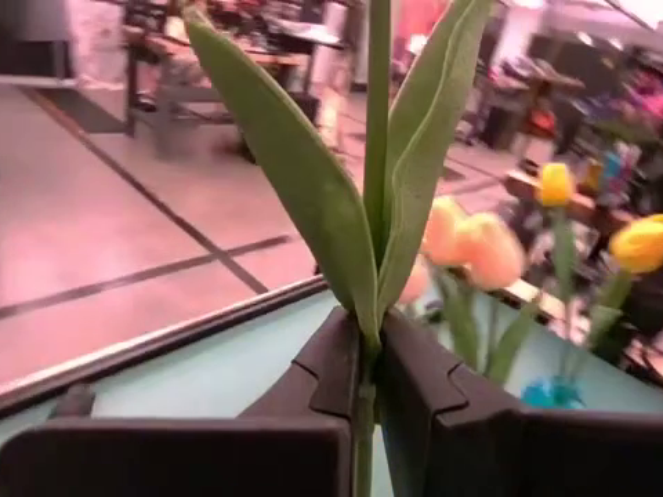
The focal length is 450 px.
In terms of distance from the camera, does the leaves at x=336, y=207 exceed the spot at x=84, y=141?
No.
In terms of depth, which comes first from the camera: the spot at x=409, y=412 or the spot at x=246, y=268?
spot at x=409, y=412
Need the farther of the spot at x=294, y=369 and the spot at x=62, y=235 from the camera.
spot at x=62, y=235
